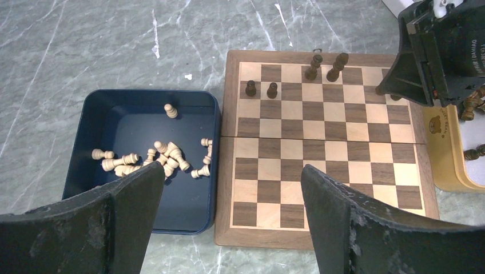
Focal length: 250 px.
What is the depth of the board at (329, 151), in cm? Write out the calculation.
Physical size ≈ 28.4 cm
Opposite edges: (221, 148), (426, 154)
Apparent size = √((426 - 221)² + (154 - 148)²) = 205 px
Depth = focal length · physical size / apparent size = 250 · 28.4 / 205 = 34.6 cm
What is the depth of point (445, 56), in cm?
20.7
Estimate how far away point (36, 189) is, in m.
0.361
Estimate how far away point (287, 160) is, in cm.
33.8
